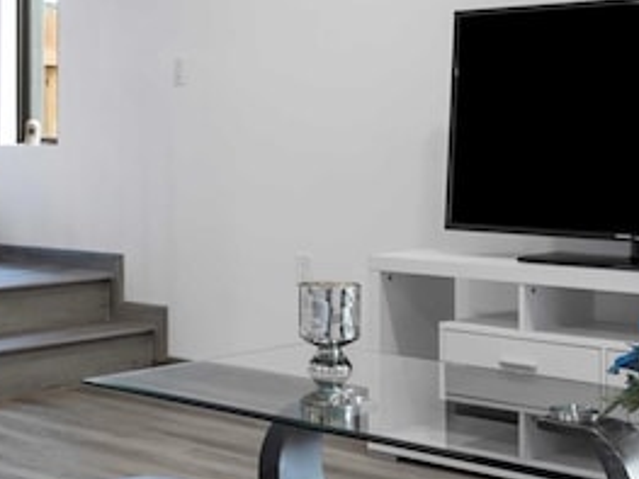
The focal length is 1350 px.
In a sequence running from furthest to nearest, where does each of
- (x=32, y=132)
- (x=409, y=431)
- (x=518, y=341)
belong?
(x=32, y=132)
(x=518, y=341)
(x=409, y=431)

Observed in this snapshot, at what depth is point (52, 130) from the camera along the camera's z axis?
6.38 metres

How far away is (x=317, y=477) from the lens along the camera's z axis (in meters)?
2.84

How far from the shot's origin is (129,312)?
5724 millimetres

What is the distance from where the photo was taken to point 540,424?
254 centimetres

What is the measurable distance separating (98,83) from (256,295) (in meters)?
1.25

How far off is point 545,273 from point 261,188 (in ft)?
5.24

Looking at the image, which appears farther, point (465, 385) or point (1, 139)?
point (1, 139)

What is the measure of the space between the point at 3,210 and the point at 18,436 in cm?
213

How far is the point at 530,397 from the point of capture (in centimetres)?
280

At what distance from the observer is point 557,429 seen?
250cm

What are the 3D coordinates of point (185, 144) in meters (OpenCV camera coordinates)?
(-0.55, -0.39, 5.48)

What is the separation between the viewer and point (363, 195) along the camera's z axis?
4897 millimetres

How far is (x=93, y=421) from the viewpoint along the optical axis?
15.4ft

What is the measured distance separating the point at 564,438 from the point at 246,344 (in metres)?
2.98

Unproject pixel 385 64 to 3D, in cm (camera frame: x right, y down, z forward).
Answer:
(23, -62, 479)

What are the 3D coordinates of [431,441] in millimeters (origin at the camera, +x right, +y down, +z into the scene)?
(188, 345, 2383)

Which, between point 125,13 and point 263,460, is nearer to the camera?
point 263,460

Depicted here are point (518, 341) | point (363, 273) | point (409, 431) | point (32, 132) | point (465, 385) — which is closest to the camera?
point (409, 431)

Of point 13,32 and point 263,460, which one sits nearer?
point 263,460

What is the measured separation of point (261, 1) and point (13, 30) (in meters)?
1.82

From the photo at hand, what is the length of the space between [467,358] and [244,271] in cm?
149

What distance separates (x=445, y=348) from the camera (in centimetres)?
410
